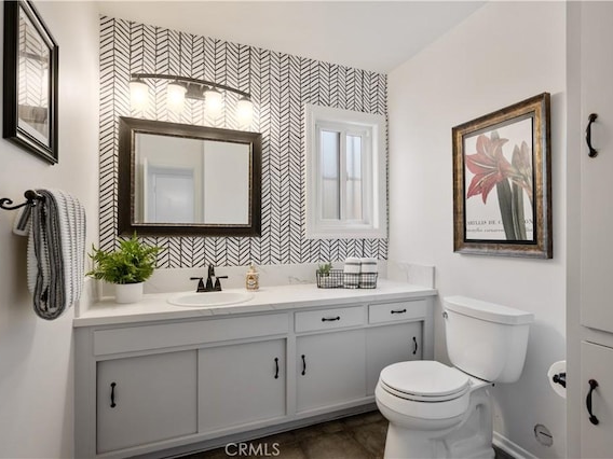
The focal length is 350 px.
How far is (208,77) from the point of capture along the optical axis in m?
2.37

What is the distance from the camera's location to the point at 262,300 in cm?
202

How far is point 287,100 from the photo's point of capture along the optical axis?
2.57m

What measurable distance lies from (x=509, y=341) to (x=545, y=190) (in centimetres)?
73

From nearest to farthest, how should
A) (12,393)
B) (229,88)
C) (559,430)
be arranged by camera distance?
1. (12,393)
2. (559,430)
3. (229,88)

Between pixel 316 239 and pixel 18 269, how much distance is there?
1.87 metres

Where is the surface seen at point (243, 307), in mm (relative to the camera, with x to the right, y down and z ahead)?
(-337, 419, 1866)

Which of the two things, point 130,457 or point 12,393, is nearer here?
point 12,393

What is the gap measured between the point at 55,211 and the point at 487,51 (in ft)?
7.24

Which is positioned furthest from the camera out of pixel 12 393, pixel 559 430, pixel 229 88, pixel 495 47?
pixel 229 88

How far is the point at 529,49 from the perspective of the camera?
173 cm

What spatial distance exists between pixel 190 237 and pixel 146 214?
300 millimetres

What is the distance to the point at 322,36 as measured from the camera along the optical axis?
2.31 m

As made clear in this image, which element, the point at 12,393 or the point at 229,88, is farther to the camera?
the point at 229,88

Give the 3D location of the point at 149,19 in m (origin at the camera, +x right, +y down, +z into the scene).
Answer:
(-0.97, -1.29, 2.16)

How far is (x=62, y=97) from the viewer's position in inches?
52.8

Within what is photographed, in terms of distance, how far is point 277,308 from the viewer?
195 centimetres

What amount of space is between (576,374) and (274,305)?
136cm

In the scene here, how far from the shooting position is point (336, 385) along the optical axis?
6.98ft

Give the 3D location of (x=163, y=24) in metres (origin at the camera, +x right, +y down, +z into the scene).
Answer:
(-0.90, -1.29, 2.20)

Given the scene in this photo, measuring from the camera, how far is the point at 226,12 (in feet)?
6.79

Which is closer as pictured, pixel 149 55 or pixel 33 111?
pixel 33 111

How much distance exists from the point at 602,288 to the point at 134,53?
102 inches
